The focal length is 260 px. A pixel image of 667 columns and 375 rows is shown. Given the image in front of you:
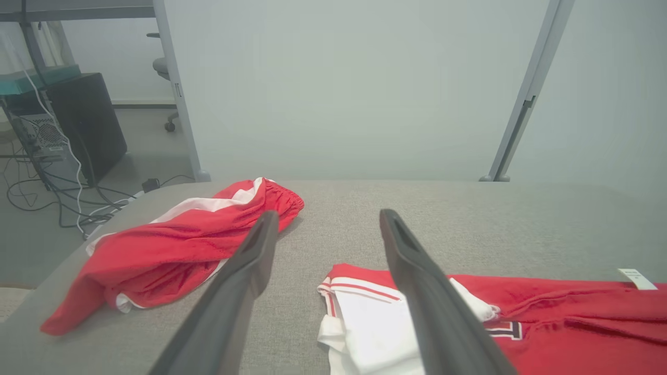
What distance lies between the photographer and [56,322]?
0.218 metres

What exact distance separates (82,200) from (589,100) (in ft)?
6.507

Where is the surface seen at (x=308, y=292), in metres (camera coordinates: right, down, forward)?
(-0.027, 0.101, 0.282)

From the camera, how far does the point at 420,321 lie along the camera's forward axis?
2.57 inches

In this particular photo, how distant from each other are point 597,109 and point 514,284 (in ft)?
2.888

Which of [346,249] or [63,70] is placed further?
[63,70]

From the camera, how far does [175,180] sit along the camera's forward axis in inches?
54.08

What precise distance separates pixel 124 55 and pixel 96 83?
1397mm

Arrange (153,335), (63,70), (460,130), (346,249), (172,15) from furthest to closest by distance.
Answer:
1. (63,70)
2. (460,130)
3. (172,15)
4. (346,249)
5. (153,335)

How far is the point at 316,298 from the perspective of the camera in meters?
0.277

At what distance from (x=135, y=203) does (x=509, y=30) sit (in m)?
0.970

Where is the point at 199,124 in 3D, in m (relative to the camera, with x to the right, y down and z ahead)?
(-0.399, -0.227, 0.758)

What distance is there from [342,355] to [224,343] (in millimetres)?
203

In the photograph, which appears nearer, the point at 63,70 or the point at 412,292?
the point at 412,292

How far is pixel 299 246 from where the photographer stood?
0.340m

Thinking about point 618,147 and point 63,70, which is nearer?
point 618,147

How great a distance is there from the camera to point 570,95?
73.6 cm

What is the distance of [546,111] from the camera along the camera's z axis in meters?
0.762

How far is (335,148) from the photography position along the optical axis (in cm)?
81.0

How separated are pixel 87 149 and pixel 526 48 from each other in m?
1.820

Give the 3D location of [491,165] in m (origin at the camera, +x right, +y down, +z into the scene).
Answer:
(0.539, -0.118, 0.860)

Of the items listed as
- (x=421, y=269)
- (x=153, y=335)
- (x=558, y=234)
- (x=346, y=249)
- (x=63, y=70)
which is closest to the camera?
(x=421, y=269)

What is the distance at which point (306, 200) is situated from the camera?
44.8cm
